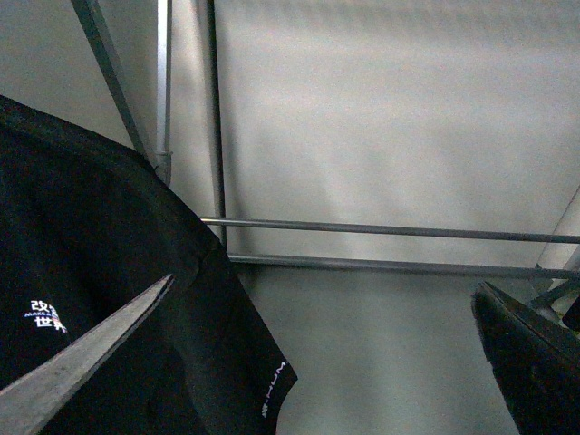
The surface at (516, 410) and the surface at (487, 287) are 0.029 meters apart.
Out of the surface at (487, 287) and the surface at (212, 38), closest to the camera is the surface at (487, 287).
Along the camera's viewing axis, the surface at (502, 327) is 0.086 meters out.
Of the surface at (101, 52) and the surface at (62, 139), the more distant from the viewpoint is the surface at (101, 52).
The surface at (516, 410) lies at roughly 0.083 meters from the camera.
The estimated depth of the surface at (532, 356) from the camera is 0.077 meters.
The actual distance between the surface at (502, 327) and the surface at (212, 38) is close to 1.164 meters.
